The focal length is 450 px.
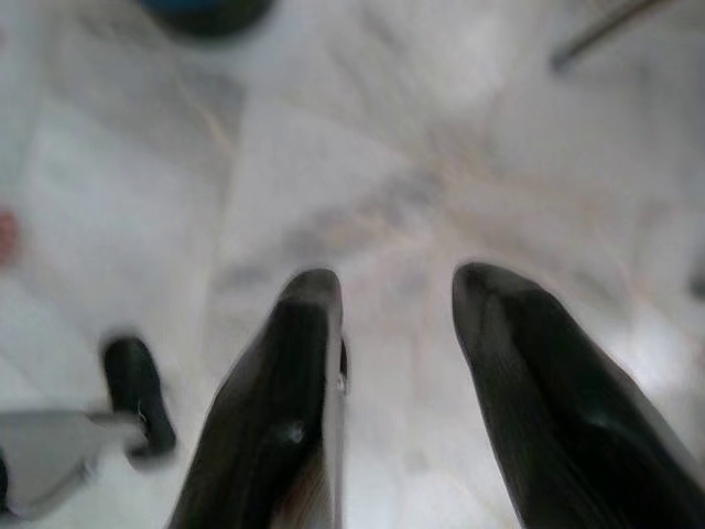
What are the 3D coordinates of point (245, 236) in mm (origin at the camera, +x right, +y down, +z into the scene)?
(-161, -38, 672)

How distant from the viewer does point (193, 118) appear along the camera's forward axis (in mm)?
712

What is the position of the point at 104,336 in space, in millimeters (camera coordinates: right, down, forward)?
(-367, 111, 658)

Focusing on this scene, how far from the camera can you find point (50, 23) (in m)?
0.835

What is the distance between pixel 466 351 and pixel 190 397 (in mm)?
633

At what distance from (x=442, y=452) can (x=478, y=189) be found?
38.7 centimetres

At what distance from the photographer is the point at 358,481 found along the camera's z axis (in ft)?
2.046

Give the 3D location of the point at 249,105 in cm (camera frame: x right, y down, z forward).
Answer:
(-16.4, -24.8, 70.7)

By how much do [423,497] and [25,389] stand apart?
0.595 metres

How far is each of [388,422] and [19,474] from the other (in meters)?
0.421

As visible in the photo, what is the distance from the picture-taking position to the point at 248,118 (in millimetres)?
702

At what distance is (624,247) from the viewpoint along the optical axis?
2.248 feet

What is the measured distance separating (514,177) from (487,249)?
0.123m

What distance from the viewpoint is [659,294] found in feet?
2.185

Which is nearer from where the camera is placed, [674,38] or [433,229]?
[433,229]

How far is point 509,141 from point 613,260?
0.240 metres

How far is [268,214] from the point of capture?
2.216 ft

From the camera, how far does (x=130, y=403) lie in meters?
0.605

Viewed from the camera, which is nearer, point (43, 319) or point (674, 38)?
point (43, 319)

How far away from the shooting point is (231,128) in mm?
701
